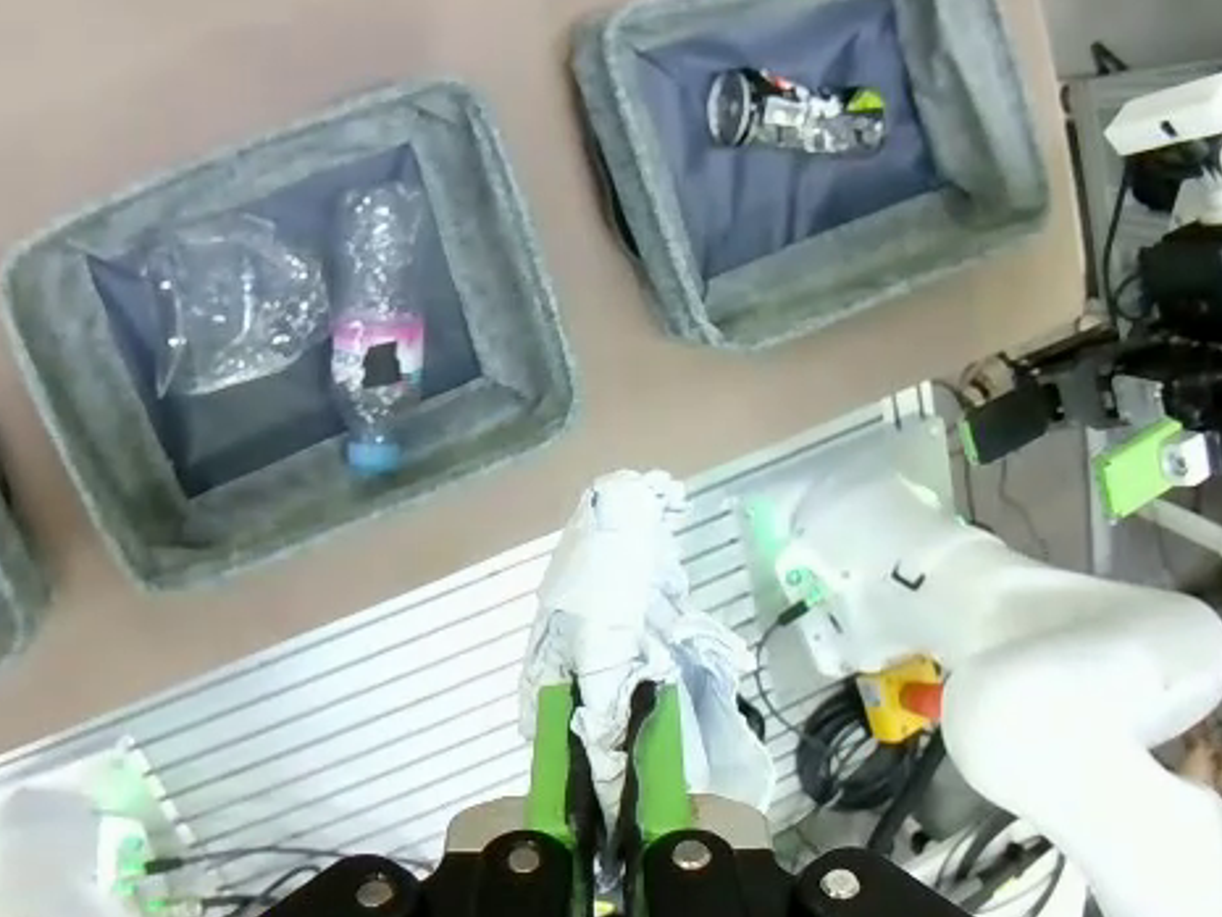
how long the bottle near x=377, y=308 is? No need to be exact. It's 172 mm long.
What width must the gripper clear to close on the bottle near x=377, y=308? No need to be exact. Somewhere near 53 mm.
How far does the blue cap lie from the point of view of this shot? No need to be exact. Approximately 566 mm.
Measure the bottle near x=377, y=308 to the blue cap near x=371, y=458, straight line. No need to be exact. Around 93 mm.
